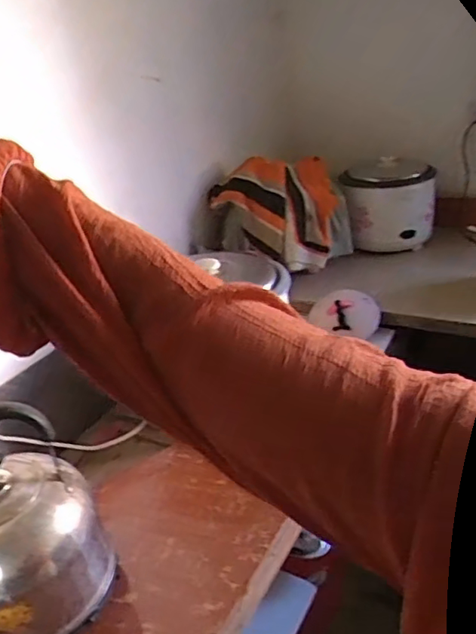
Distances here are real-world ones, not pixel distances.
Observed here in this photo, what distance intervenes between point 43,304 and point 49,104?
1.079 metres

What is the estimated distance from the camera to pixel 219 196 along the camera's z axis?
4.645ft

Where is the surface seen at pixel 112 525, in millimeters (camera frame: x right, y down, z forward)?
(-205, 339, 892)

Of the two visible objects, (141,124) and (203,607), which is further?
(141,124)

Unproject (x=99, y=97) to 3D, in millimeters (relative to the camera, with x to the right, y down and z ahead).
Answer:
(-294, -466, 1169)

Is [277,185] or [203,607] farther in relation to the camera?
[277,185]

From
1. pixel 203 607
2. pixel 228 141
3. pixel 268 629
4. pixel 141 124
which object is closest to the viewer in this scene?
pixel 203 607

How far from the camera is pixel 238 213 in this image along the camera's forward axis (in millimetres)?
1405

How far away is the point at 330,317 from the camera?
126.9cm

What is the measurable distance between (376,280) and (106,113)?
0.791m

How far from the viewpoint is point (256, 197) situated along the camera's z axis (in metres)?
1.385

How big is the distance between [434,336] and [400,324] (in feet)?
0.262

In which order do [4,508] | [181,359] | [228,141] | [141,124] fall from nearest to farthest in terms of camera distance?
[181,359] → [4,508] → [141,124] → [228,141]

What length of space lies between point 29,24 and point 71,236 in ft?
3.033

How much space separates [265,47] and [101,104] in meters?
0.390

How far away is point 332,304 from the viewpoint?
1.278 meters

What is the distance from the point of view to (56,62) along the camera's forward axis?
107.8 cm

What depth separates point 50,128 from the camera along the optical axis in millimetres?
1288

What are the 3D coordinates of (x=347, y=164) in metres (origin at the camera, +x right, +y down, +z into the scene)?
(0.357, -0.497, 1.799)

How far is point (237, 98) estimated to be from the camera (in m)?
1.216

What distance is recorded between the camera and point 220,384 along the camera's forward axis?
0.254m

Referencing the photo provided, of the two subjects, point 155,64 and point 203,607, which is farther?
point 155,64

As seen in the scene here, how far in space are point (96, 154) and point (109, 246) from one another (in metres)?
1.184
